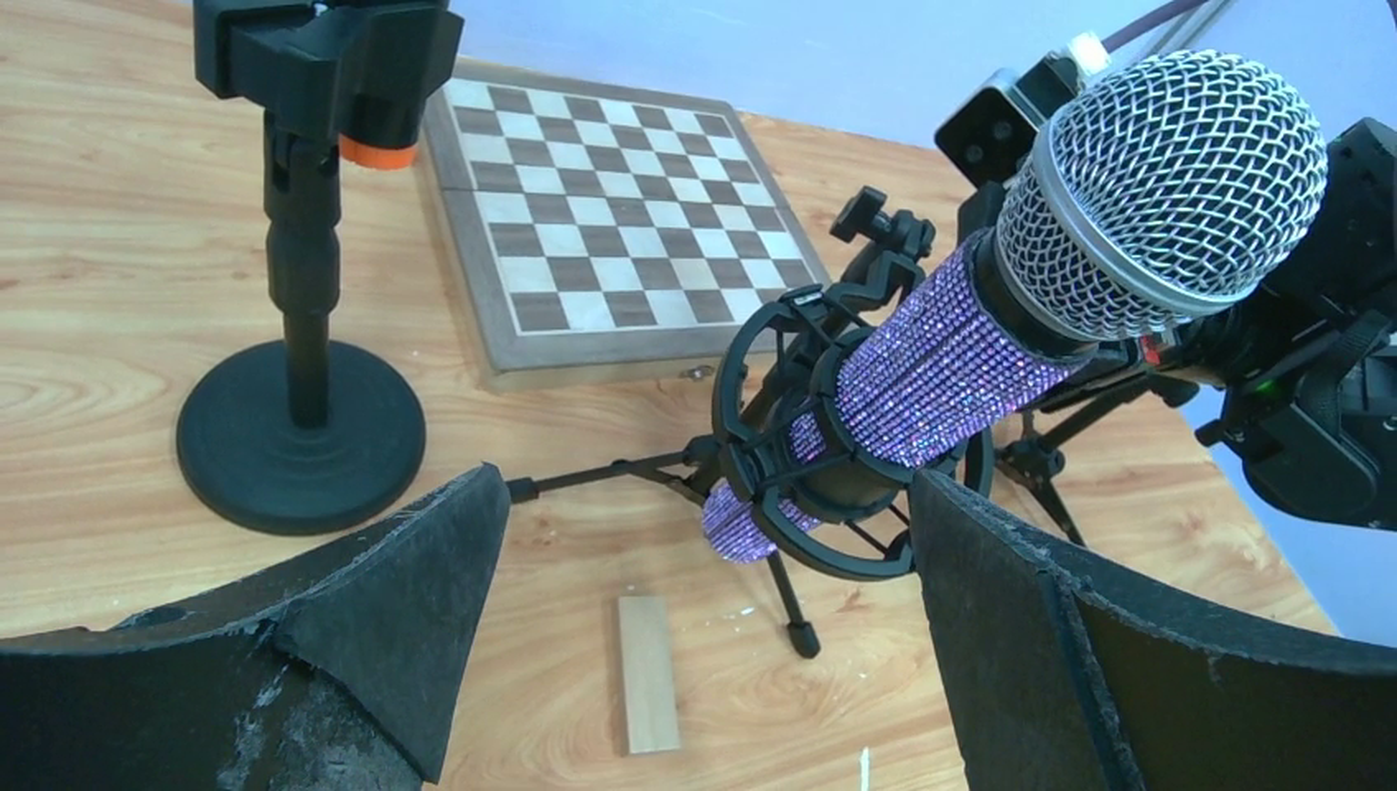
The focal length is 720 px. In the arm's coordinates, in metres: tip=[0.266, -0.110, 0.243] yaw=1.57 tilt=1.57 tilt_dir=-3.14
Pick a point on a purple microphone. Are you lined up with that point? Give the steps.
Purple microphone: pixel (1167, 188)
Going straight down, the gripper lands at: (508, 748)
Offset right in the image: about 0.067 m
Offset up in the image: about 0.040 m
Image right, in the arm's axes = (cos(yaw), sin(yaw)) = (cos(1.57), sin(1.57)) = (0.001, 1.000)
Image up, in the arm's axes = (-sin(yaw), cos(yaw)) = (-1.000, 0.001)
Move = offset right * image right + offset up * image up = 0.067 * (0.001, 1.000) + 0.040 * (-1.000, 0.001) = (-0.040, 0.067) m
Target = tip + move = (0.266, -0.110) + (-0.040, 0.067) = (0.226, -0.043) m
Distance to move = sqrt((-0.040)^2 + 0.067^2) = 0.078 m
Lined up (within 0.02 m)? 0.078 >= 0.02, so no
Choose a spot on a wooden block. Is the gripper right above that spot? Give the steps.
Wooden block: pixel (648, 663)
Going straight down, the gripper lands at: (508, 748)
Offset right in the image: about 0.060 m
Offset up in the image: about 0.043 m
Image right, in the arm's axes = (cos(yaw), sin(yaw)) = (cos(1.57), sin(1.57)) = (0.001, 1.000)
Image up, in the arm's axes = (-sin(yaw), cos(yaw)) = (-1.000, 0.001)
Move = offset right * image right + offset up * image up = 0.060 * (0.001, 1.000) + 0.043 * (-1.000, 0.001) = (-0.043, 0.060) m
Target = tip + move = (0.266, -0.110) + (-0.043, 0.060) = (0.223, -0.050) m
Distance to move = sqrt((-0.043)^2 + 0.060^2) = 0.074 m
Lined up (within 0.02 m)? 0.074 >= 0.02, so no
